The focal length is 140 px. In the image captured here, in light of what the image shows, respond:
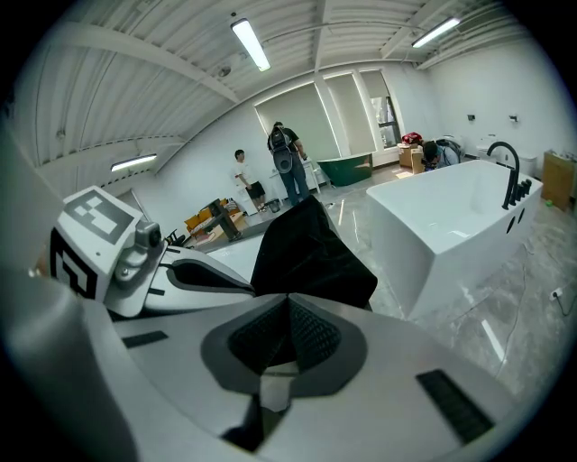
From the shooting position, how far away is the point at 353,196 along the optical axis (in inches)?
91.08

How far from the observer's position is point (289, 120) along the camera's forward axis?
9.203 ft

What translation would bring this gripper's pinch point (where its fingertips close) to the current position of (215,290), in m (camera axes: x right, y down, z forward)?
(-0.065, 0.010, 0.010)

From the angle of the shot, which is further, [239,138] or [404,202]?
[239,138]

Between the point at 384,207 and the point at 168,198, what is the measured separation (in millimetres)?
5670

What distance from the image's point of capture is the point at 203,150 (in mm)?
3067

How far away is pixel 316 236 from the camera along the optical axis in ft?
0.856

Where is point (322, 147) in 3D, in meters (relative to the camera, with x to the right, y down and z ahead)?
(0.847, -1.998, 3.101)

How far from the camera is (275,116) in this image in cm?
276.4

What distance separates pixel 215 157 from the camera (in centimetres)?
316.6

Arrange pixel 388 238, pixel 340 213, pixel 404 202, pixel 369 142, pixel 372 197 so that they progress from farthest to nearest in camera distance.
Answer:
pixel 369 142
pixel 340 213
pixel 372 197
pixel 388 238
pixel 404 202

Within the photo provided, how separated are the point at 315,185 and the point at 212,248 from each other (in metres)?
2.909

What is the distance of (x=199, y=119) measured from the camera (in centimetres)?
250.2

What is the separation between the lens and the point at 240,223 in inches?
91.84

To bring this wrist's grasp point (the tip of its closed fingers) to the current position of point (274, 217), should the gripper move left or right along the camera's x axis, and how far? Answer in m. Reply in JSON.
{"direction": "left", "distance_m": 0.304}

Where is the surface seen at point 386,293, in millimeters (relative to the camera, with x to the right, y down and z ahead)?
(690, 479, 779)

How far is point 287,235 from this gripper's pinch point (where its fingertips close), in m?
0.185

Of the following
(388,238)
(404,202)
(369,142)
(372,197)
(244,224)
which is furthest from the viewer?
(369,142)

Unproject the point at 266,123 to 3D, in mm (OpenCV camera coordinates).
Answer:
(-553, -2535, 2835)

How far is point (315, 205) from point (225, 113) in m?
3.979

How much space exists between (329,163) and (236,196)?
262.0 cm

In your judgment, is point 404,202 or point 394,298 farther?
point 394,298

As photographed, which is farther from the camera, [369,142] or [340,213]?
[369,142]

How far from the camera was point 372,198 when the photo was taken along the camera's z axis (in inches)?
32.06

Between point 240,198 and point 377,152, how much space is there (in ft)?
13.178

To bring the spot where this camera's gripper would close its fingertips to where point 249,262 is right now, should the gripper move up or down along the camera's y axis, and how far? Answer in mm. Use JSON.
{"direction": "down", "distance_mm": 67}

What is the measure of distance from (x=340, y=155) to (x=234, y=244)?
360.8cm
